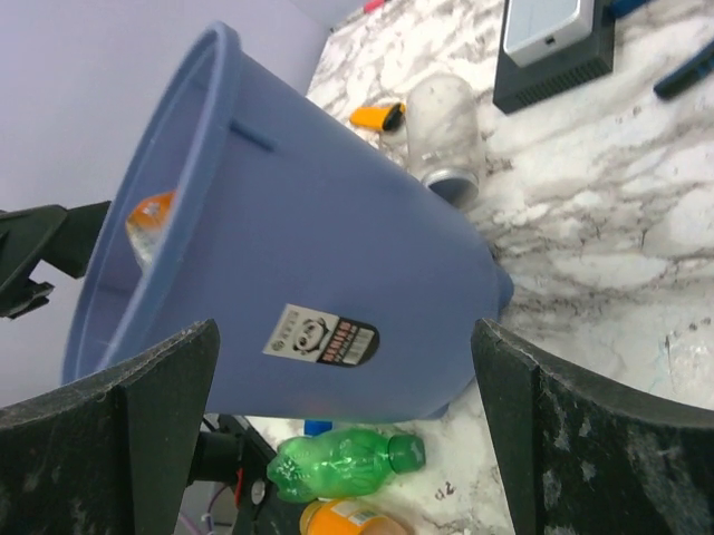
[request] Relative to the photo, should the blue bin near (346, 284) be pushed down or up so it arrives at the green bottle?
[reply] down
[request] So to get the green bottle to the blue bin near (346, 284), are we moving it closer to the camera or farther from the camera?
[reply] closer
